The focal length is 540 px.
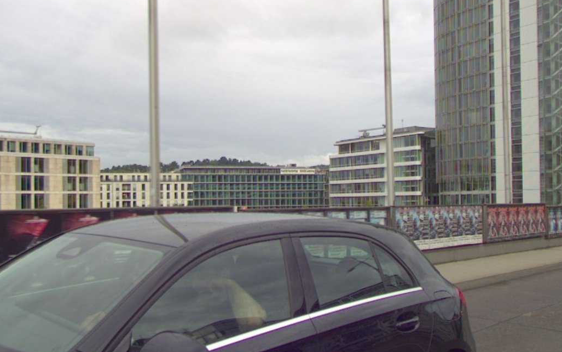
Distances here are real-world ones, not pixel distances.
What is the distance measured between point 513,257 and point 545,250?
2.45 meters

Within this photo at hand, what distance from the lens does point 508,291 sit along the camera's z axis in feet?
29.5

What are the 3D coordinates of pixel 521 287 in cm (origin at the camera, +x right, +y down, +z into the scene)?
(402, 182, 960)

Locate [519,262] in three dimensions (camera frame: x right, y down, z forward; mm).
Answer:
(4895, 1731, 11838)

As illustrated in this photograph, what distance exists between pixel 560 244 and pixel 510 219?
3499 mm

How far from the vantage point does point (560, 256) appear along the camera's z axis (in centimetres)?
1328

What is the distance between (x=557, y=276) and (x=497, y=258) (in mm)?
1804

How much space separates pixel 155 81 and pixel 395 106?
589 cm

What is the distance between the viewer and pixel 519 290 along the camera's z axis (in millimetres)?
9108

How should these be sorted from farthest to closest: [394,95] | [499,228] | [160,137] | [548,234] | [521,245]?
[548,234]
[521,245]
[499,228]
[394,95]
[160,137]

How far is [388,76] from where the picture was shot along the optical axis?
11541 millimetres

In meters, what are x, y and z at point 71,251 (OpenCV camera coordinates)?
(-1.22, 0.42, 3.03)

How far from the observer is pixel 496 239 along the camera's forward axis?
45.8ft

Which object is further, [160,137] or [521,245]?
[521,245]

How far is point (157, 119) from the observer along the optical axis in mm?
7318

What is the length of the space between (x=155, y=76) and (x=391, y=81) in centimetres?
589

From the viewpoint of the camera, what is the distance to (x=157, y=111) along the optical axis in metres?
7.33

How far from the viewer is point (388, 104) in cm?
1154

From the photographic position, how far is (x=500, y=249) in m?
14.0

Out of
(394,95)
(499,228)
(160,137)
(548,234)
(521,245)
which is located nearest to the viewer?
(160,137)

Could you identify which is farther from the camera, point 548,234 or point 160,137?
point 548,234

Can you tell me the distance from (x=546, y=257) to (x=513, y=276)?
8.37ft
